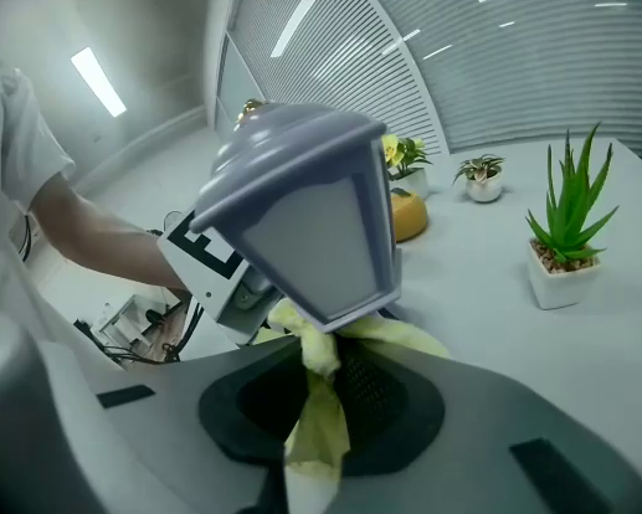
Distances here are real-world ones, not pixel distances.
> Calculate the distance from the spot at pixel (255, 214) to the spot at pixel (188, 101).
144.5 in.
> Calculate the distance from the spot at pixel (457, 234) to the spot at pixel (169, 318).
166.0 in.
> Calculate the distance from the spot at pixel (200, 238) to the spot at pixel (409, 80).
33.5 in.
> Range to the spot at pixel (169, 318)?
114.5 in.
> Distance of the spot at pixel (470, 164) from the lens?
8.8 in.
